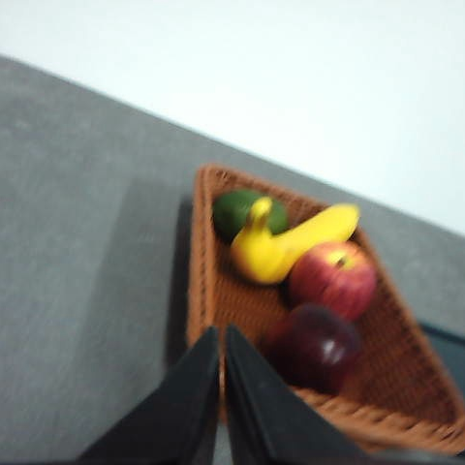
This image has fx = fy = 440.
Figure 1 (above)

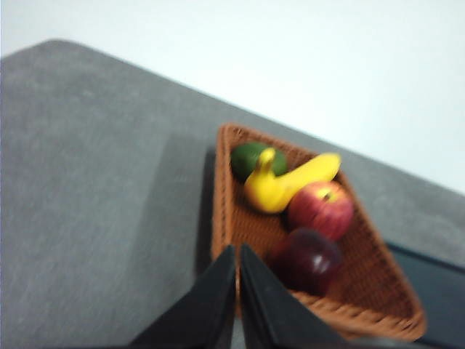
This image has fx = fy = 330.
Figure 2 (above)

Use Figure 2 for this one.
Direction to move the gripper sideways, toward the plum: right.
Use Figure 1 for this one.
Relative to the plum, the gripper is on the left.
